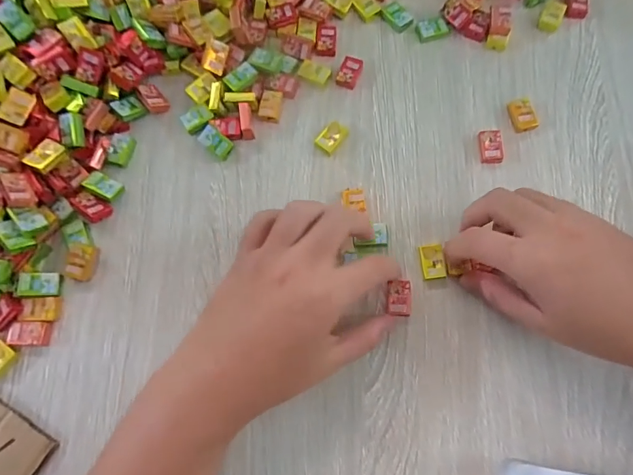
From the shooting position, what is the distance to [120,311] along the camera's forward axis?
0.321 metres

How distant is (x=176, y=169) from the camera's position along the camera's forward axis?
346mm

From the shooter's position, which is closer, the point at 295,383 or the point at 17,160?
the point at 295,383

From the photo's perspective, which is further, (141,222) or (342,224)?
(141,222)

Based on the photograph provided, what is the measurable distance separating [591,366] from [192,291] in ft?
0.958

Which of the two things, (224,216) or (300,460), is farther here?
(224,216)

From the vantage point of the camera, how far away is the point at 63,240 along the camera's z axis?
337 millimetres

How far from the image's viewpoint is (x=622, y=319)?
0.205 metres

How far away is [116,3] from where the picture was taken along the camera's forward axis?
351 mm

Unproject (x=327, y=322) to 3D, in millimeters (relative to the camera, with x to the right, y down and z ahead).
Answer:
(7, 49, 235)

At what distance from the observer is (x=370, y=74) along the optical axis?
355mm

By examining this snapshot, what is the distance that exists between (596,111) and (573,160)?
5.1 centimetres

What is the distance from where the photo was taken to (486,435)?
0.269 m

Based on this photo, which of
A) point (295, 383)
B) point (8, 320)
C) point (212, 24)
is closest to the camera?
point (295, 383)

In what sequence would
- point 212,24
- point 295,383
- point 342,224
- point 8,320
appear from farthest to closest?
point 212,24, point 8,320, point 342,224, point 295,383

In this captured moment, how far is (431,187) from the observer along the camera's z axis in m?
0.321

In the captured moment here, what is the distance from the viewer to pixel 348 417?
0.284 meters

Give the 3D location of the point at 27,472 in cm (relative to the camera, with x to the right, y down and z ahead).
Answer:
(-19.1, 15.6, 28.9)

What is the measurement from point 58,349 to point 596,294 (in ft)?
1.174

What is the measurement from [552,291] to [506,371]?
0.085 m

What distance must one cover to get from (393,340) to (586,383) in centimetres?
13.5

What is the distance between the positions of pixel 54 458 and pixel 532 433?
0.325m

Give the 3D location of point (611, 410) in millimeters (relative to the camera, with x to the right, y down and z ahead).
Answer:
(200, 117, 265)
